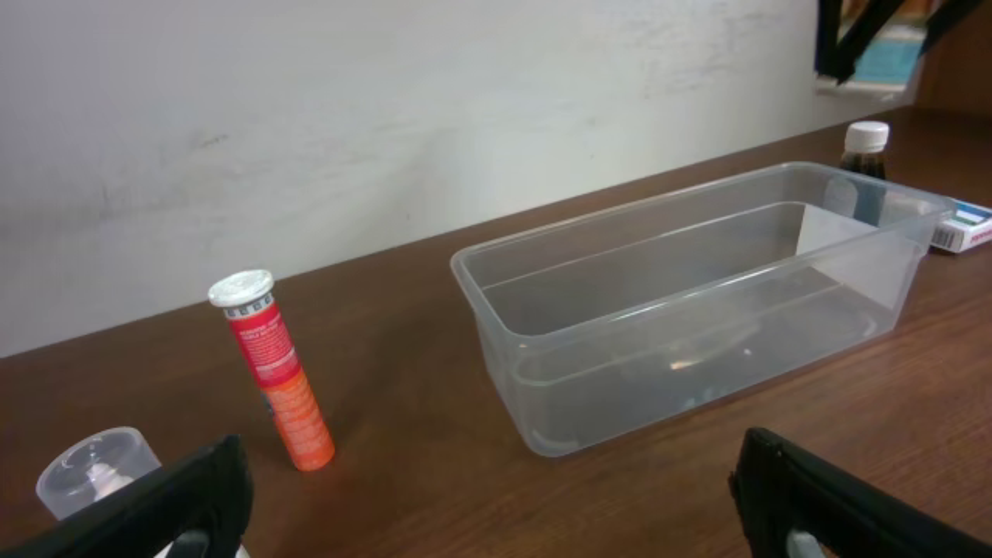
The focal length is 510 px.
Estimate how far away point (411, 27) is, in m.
0.561
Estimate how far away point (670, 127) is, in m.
0.743
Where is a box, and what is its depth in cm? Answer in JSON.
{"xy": [653, 303], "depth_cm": 27.9}
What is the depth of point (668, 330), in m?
0.290
